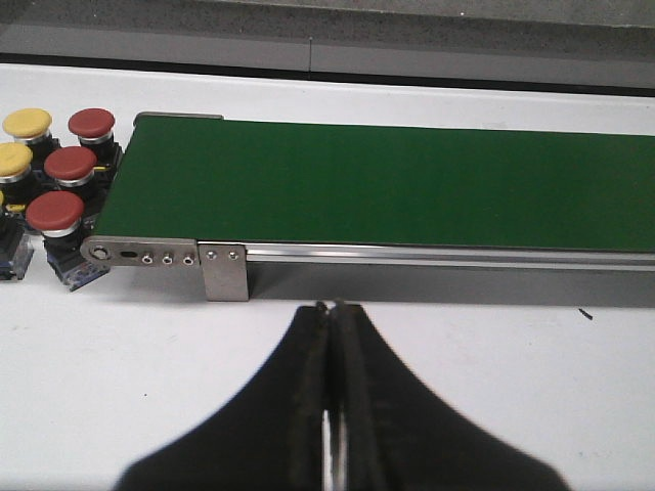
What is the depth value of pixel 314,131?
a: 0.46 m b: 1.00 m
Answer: a
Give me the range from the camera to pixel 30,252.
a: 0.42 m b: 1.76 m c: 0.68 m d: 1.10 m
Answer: a
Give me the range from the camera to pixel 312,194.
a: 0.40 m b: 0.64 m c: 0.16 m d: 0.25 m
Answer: a
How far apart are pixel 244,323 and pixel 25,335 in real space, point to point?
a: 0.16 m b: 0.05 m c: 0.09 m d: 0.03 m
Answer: a
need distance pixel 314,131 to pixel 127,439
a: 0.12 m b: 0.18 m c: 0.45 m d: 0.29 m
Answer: d
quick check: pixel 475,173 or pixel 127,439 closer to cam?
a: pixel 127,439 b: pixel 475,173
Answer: a
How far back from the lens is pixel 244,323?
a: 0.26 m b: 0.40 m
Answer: b
